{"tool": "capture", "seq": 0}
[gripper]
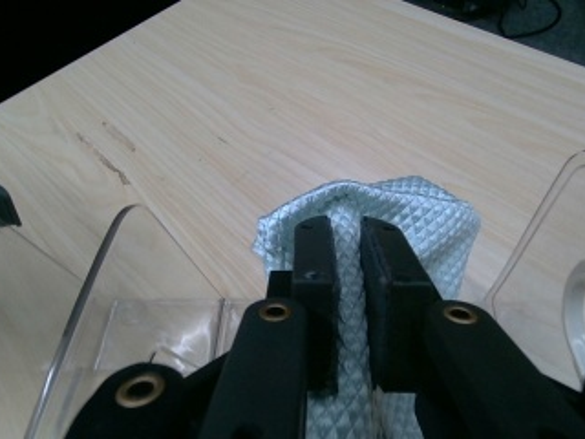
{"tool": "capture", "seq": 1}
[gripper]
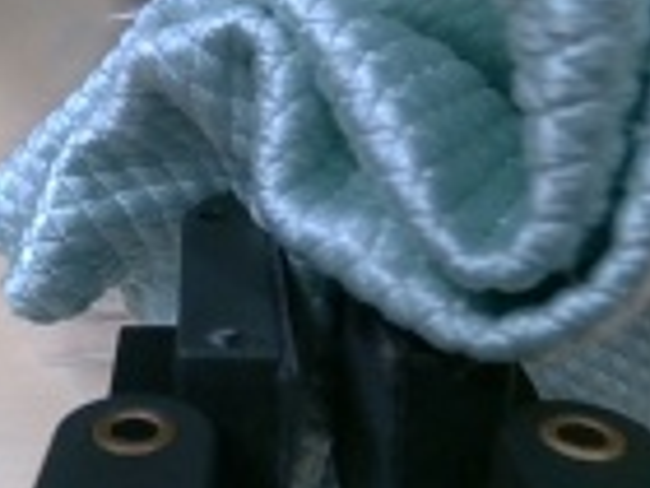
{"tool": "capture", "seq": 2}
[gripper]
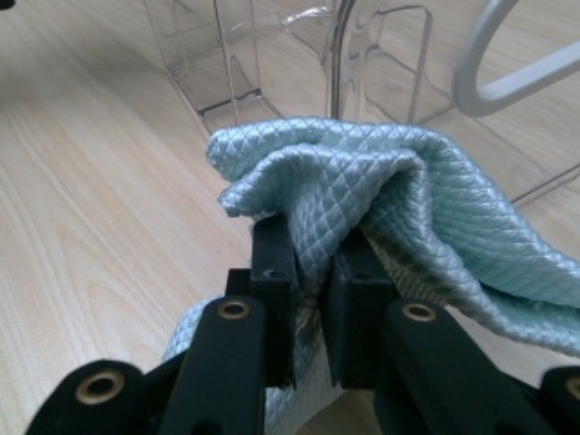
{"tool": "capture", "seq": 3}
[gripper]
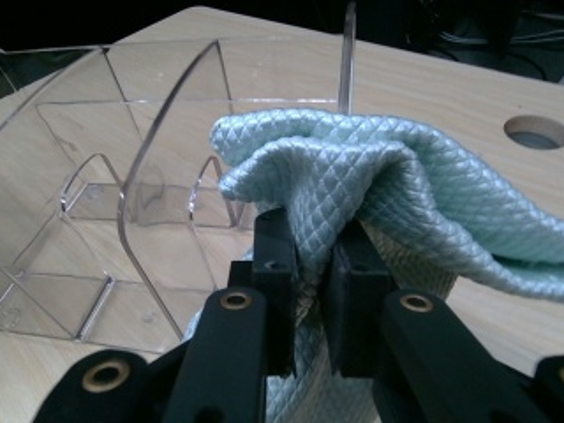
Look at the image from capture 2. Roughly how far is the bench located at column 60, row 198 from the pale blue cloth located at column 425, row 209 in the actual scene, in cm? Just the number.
21.8

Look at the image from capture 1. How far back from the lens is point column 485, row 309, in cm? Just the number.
7.8

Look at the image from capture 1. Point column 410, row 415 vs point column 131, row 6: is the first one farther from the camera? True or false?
False

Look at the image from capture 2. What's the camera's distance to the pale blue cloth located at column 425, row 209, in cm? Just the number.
8.8

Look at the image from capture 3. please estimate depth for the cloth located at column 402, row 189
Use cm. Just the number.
8.7

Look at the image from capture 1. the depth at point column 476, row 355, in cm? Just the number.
7.7

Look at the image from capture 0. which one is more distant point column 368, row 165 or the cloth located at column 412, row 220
point column 368, row 165

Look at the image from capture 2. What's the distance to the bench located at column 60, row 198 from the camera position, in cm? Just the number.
22.7

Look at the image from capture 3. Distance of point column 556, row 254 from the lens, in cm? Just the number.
8.9

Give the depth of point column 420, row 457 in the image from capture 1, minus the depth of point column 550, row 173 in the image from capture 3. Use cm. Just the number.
-22.4

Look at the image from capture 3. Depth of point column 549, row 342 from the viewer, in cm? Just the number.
21.3

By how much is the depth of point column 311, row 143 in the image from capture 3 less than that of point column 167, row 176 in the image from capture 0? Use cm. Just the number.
24.1

